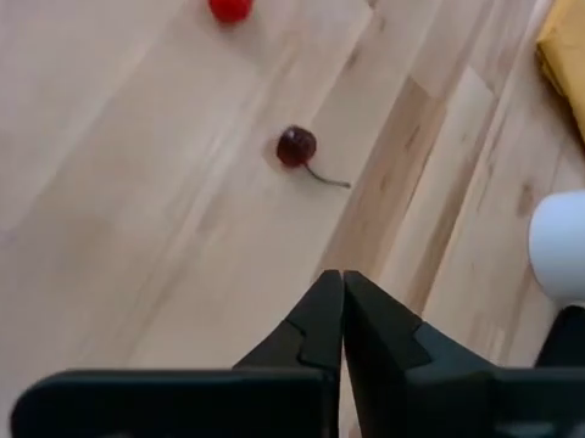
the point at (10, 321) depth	16cm
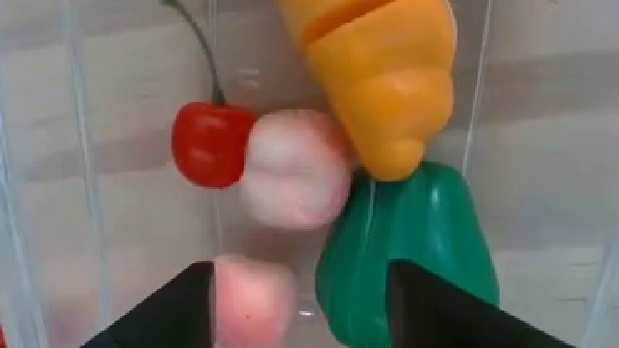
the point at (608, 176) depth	17cm
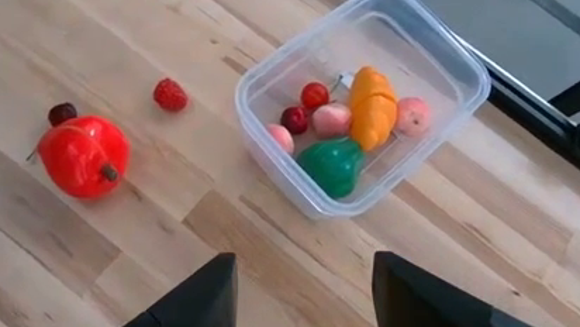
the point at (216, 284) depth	8cm
